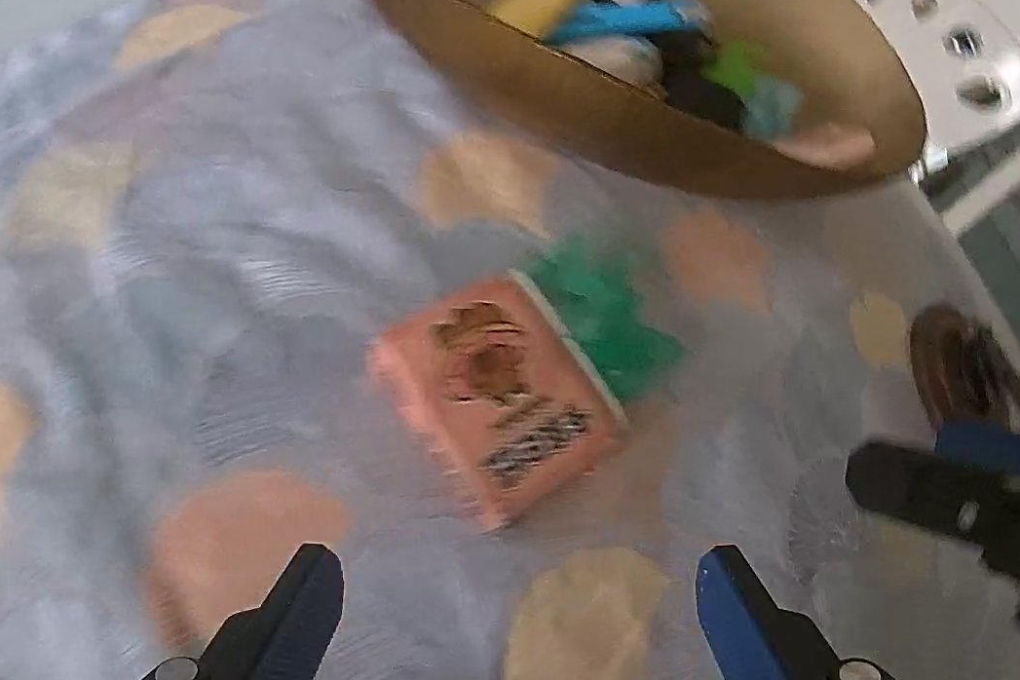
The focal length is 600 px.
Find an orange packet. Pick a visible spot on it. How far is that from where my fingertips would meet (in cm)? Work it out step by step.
Where the fingertips would meet: pixel (512, 552), depth ≈ 13.1 cm
Orange packet: pixel (484, 372), depth ≈ 14.8 cm
Forward = object depth - fingertip depth = 14.8 - 13.1 = 1.7 cm
Right of the fingertips ≈ -0.7 cm
Down from the fingertips ≈ -4.1 cm
Distance = √(forward² + right² + down²) = √(1.7² + (-0.7)² + (-4.1)²) = 4.5 cm
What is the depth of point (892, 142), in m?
0.192
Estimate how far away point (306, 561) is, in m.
0.101
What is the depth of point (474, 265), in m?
0.181
